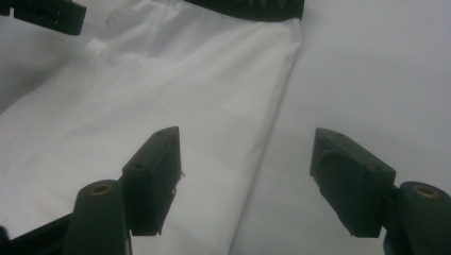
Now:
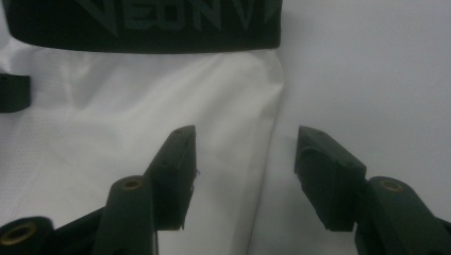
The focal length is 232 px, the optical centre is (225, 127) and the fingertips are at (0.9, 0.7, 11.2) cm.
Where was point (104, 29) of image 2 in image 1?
out of view
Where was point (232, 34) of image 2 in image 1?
[272, 8]
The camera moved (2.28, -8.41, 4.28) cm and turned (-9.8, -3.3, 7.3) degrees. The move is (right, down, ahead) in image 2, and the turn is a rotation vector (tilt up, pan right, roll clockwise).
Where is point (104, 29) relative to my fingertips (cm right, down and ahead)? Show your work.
In image 1: out of view, so can't triangulate
Depth by eye ≈ 12.3 cm
Right of the camera = (x − centre x) × depth / focal length = (104 − 225) × 12.3 / 232 = -6.4 cm
Down from the camera = (y − centre y) × depth / focal length = (29 − 127) × 12.3 / 232 = -5.2 cm
From the fingertips = (right, down, depth) − fingertips = (-6.4, -5.2, 12.3) − (0.9, 0.7, 11.2) = (-7.3, -5.9, 1.1) cm
Is that point where the fingertips would close? no
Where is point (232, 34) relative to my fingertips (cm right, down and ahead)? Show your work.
In image 1: (272, 8)
Lens distortion: small
Corrected for the turn = (272, 8) rotated by (9.8, 3.3, -7.3) degrees = (272, -56)
Parallax in y = -56 − 34 = -90 px
Pixels from centre = -56 − 127 = -183 px
Depth = (focal length × move down − pixels from centre × move ahead) / parallax = (232 × (-8.41) − (-183) × 4.28) / (-90) = (-1951.12 − (-783.24)) / (-90) = -1167.88 / (-90) = 13.0 cm
Right of the camera = (x − centre x) × depth / focal length = (232 − 225) × 13.0 / 232 = 0.4 cm
Down from the camera = (y − centre y) × depth / focal length = (34 − 127) × 13.0 / 232 = -5.2 cm
From the fingertips = (right, down, depth) − fingertips = (0.4, -5.2, 13.0) − (0.9, 0.7, 11.2) = (-0.5, -5.9, 1.8) cm
Is that point where the fingertips would close? no
